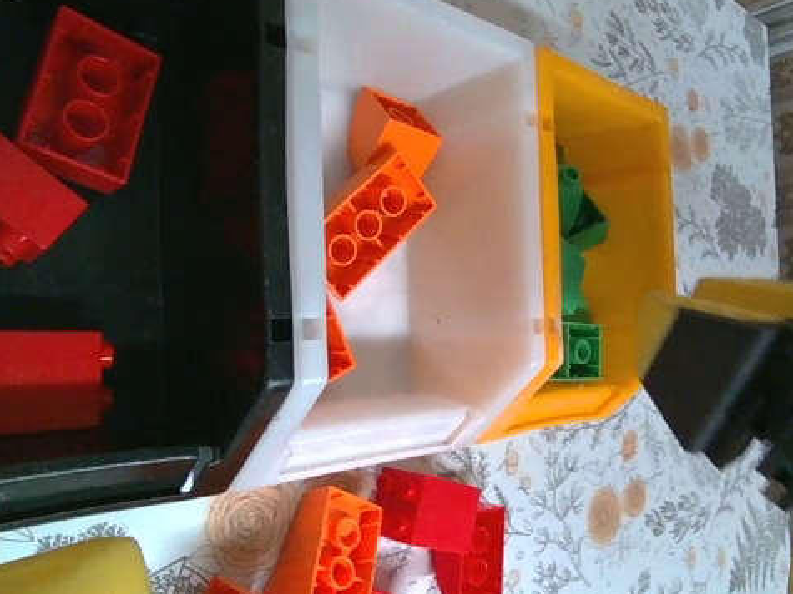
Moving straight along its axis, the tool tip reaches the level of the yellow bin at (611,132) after 31.3cm.
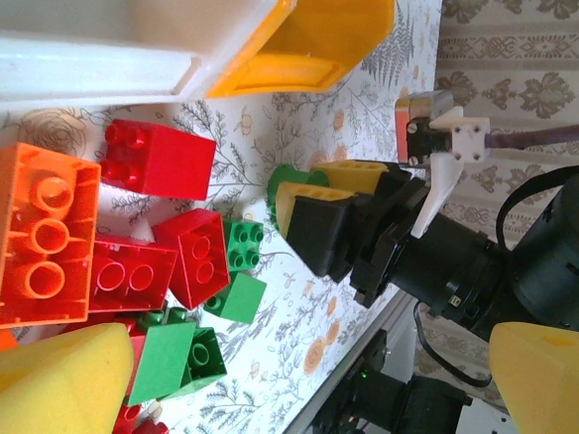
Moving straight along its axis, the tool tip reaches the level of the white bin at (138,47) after 8.2cm.
